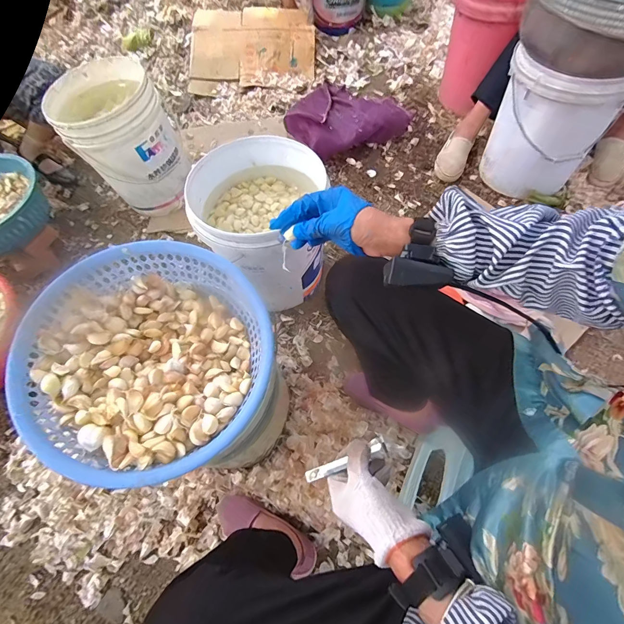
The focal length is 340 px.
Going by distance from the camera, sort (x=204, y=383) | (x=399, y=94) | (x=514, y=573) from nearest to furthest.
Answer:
(x=514, y=573), (x=204, y=383), (x=399, y=94)

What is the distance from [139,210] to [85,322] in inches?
31.17

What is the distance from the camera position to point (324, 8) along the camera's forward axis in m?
1.630

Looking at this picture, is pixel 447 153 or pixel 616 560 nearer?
pixel 616 560

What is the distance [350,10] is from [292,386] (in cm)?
184.3

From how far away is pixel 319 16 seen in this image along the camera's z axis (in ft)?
5.494

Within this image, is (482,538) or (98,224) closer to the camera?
(482,538)

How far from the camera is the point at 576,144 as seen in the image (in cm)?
91.3

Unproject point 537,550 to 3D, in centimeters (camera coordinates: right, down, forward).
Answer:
(18.4, 19.5, 27.7)

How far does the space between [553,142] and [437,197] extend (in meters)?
0.329

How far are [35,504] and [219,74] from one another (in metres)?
1.678

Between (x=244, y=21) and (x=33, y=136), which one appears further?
(x=244, y=21)

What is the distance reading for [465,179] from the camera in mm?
1175

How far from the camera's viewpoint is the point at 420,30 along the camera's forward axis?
1.656 meters

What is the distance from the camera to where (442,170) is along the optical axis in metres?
1.152

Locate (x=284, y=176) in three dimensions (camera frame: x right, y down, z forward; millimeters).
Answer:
(-69, -344, 861)

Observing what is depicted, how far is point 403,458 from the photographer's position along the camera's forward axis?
0.753 meters

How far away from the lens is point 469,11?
42.73 inches

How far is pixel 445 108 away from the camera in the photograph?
53.73 inches

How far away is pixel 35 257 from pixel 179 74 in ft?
3.409

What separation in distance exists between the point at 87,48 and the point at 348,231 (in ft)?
7.083

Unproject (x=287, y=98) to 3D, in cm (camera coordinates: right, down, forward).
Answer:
(-10.3, -90.2, 143.1)

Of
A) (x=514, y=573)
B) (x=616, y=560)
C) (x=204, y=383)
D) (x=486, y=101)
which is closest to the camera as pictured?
(x=616, y=560)
